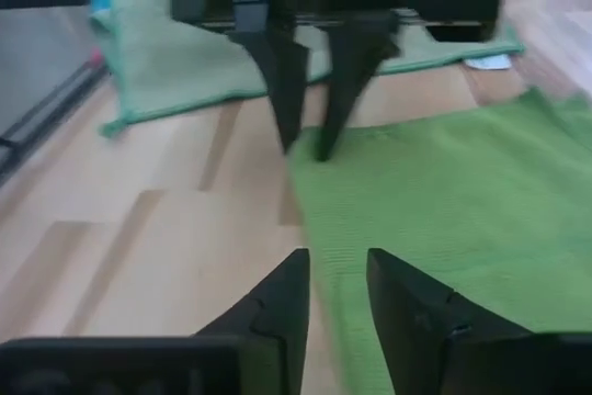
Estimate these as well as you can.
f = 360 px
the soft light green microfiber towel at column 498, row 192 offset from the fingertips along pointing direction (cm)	8.8
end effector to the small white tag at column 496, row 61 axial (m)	0.227
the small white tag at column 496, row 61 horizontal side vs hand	right
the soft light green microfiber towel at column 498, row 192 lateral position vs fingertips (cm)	right by 9.6
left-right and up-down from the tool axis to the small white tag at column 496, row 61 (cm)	right by 15.2 / up by 6.0
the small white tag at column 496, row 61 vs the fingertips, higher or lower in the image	higher
